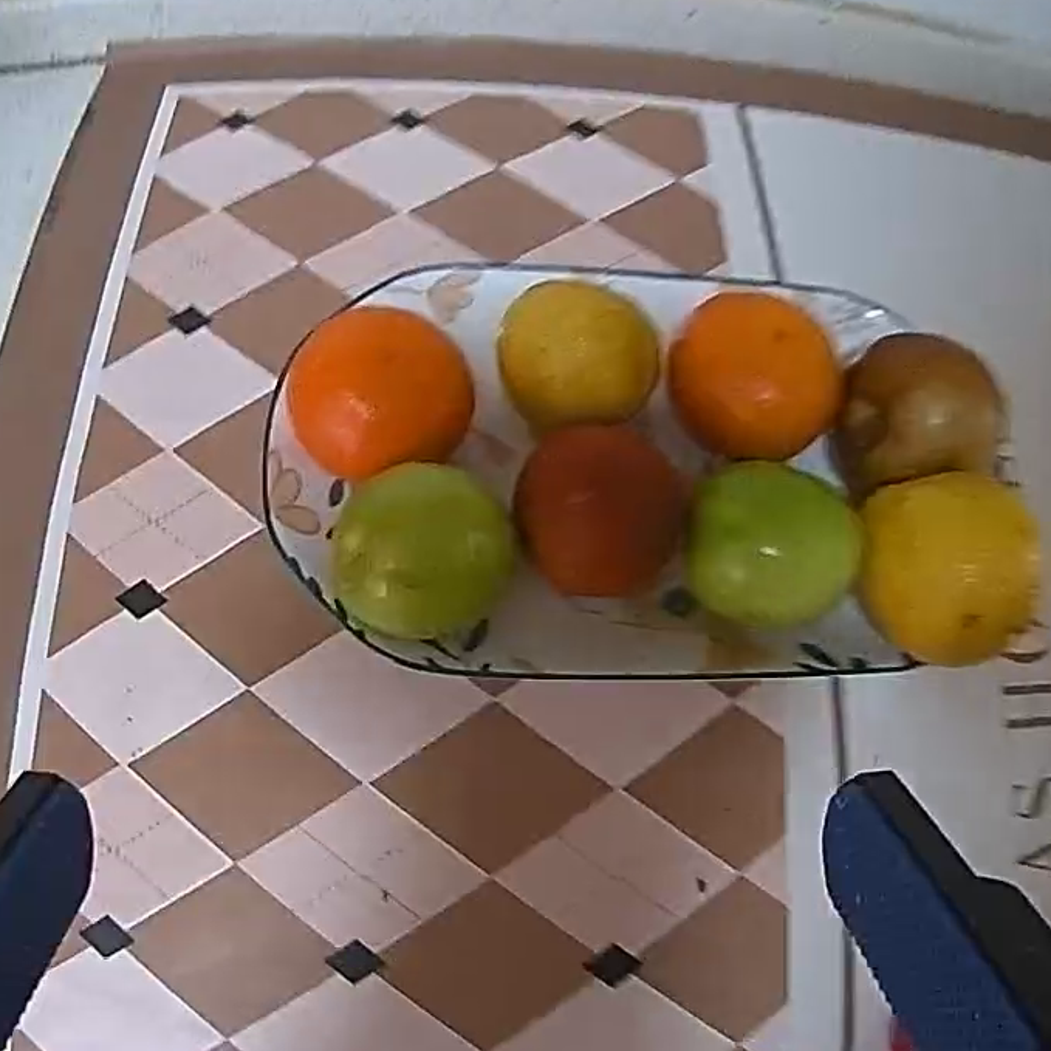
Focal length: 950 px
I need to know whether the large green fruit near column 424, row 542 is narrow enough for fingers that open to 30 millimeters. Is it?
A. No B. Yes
A. No
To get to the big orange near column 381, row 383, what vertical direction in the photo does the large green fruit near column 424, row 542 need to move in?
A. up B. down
A. up
